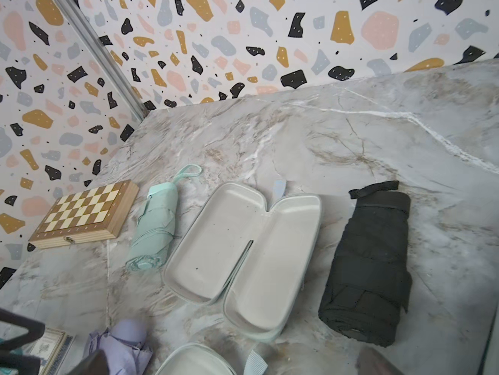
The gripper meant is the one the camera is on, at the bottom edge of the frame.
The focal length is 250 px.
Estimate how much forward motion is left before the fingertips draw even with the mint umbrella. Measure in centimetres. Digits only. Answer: 28
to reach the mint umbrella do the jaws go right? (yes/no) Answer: No.
